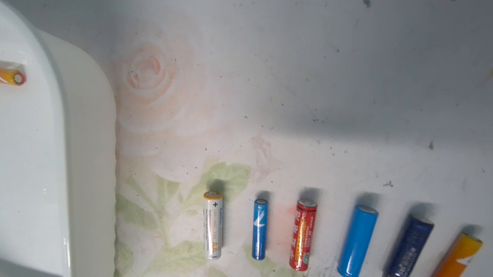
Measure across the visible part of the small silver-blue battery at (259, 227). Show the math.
Real size ≈ 4.5 cm
Endpoints: (258, 260), (261, 199)
Size in pixels = √((261 − 258)² + (260 − 199)²) = 61 px
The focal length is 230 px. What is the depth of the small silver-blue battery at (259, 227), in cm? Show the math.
Depth = focal length × real size ÷ size in pixels = 230 × 4.5 ÷ 61 = 17.0 cm
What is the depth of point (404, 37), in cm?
13.4
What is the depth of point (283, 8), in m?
0.142
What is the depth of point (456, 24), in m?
0.129
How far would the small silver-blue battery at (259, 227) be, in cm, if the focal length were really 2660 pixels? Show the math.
Depth = focal length × real size ÷ size in pixels = 2660 × 4.5 ÷ 61 = 196.2 cm
